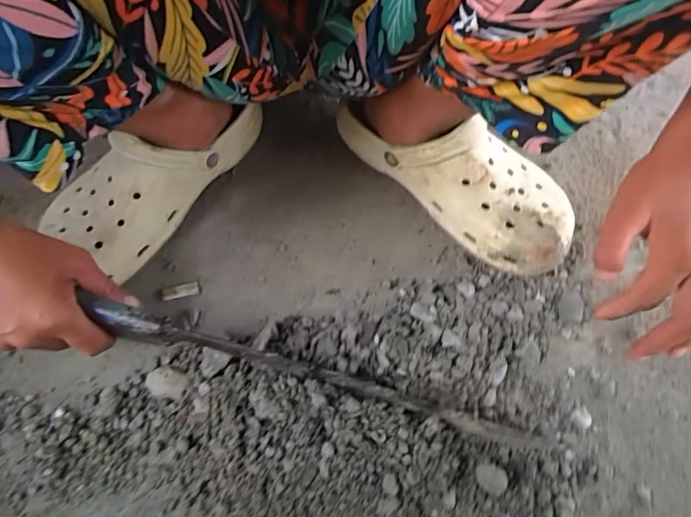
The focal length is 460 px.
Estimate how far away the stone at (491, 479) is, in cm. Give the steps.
Edge pixels: (476, 478), (508, 478)
True size ≈ 2.3 cm
Size in pixels = 508 - 476 = 32 px
Depth = focal length * true size / size in pixels = 460 * 2.3 / 32 = 33.1 cm
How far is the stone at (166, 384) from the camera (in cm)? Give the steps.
Edge pixels: (144, 382), (189, 382)
True size ≈ 3.6 cm
Size in pixels = 189 - 144 = 45 px
Depth = focal length * true size / size in pixels = 460 * 3.6 / 45 = 36.8 cm
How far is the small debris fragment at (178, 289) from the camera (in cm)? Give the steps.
Edge pixels: (160, 296), (200, 287)
True size ≈ 3.7 cm
Size in pixels = sqrt((200 - 160)^2 + (296 - 287)^2) = 41 px
Depth = focal length * true size / size in pixels = 460 * 3.7 / 41 = 41.5 cm
